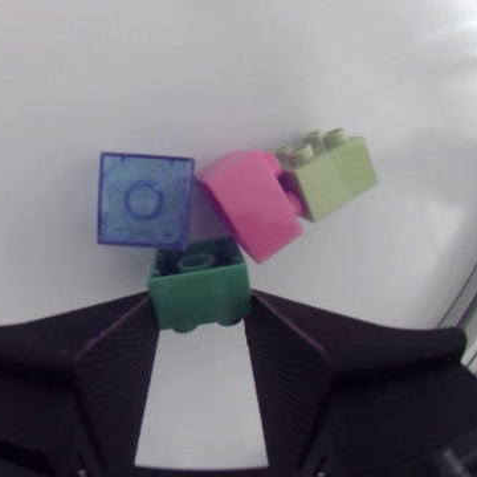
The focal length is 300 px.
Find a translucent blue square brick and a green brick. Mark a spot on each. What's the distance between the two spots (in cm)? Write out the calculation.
Translucent blue square brick: at (145, 180), depth ≈ 9.6 cm
Green brick: at (198, 292), depth ≈ 9.0 cm
Gap across the image ≈ 3.9 cm
Depth gap = 9.6 - 9.0 = 0.6 cm
Distance = sqrt(gap across the image^2 + depth gap^2) = sqrt(3.9^2 + 0.6^2) = 3.9 cm
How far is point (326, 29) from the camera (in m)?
0.112
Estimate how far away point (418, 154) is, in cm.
13.2
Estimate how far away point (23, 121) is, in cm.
10.1
